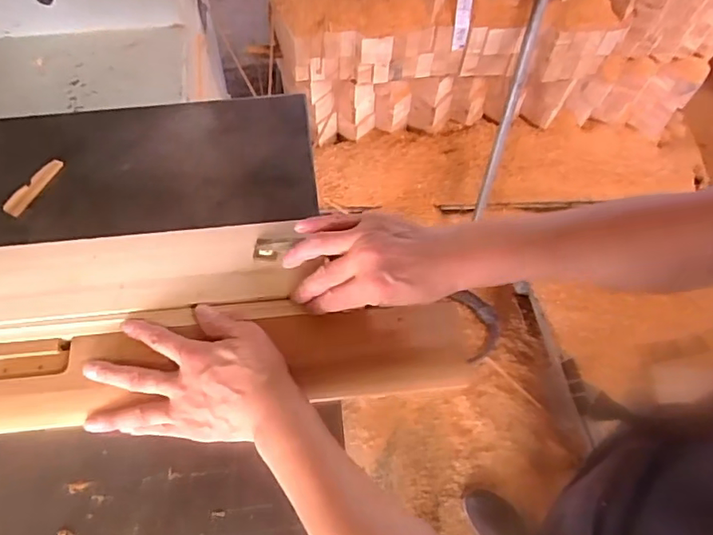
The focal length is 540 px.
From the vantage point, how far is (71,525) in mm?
457

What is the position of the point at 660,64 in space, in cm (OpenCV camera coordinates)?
(72.3, -48.3, 130.8)

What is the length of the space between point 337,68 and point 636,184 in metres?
0.861

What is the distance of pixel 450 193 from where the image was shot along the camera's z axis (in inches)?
57.51

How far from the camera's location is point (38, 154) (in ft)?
1.985

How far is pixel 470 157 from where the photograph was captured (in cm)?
139.6

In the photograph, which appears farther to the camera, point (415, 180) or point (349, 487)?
point (415, 180)

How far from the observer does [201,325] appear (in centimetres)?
49.0

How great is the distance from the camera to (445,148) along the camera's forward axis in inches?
55.08

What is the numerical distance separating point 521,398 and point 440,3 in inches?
37.75

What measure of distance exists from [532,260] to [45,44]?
3.291 ft

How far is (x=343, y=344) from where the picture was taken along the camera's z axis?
1.652 ft

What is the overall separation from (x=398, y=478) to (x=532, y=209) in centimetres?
81.7

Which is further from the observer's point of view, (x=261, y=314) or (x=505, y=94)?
(x=505, y=94)

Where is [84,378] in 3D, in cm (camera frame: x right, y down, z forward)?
(-24.3, 10.0, 48.3)

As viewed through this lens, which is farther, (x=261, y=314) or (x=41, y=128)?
(x=41, y=128)

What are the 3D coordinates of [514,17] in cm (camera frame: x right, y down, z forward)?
(32.3, -51.2, 111.9)

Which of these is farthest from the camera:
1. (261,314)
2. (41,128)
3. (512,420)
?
(512,420)

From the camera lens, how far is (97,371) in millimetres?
472

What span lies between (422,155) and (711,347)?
0.798 meters

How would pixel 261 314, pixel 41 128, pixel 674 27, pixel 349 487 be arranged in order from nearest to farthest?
1. pixel 349 487
2. pixel 261 314
3. pixel 41 128
4. pixel 674 27

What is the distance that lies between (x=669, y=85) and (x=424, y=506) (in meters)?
1.182

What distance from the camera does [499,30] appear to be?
1.139 m
